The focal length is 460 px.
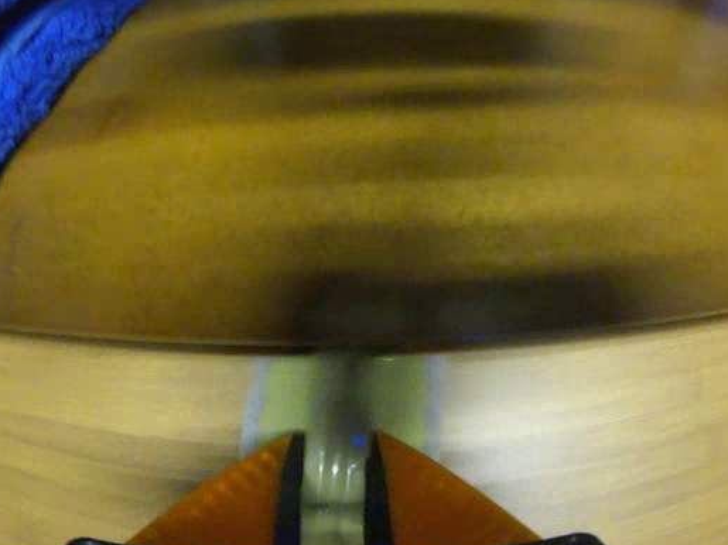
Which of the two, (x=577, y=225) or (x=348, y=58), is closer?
(x=577, y=225)

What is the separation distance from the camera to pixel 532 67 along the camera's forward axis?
101mm

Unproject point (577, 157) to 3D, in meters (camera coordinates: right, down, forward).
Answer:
(0.046, -0.028, 0.089)

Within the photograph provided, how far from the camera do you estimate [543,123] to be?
93mm

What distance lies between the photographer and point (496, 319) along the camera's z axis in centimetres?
7.6

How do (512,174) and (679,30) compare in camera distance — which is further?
(679,30)

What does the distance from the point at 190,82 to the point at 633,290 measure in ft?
0.377

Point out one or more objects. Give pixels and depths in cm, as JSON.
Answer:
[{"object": "countertop", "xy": [440, 147], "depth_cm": 9.1}]

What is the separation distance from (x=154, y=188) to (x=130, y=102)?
0.117 ft

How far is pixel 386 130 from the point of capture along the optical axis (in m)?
0.093

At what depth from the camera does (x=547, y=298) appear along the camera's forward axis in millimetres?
77

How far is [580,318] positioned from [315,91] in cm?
7.9

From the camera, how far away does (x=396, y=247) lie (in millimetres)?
82

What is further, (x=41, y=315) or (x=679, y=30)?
(x=679, y=30)

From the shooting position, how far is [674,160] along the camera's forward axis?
0.289 ft

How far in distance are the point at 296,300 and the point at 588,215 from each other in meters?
0.059

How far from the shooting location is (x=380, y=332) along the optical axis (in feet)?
0.250

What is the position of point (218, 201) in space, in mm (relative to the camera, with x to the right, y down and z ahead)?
(-29, -16, 88)
